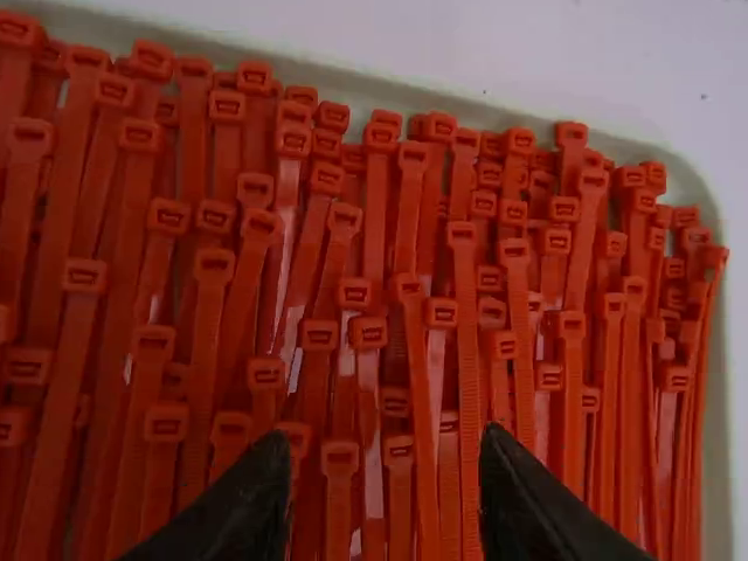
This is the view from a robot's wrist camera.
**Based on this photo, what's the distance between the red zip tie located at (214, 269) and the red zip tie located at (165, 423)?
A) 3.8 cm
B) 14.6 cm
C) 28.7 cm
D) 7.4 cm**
A

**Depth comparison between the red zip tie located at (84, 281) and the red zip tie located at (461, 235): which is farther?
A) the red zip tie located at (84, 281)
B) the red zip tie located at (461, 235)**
B

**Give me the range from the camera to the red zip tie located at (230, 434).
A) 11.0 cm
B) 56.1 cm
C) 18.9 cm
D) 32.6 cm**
A

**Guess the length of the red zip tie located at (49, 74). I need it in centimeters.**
2.0 cm

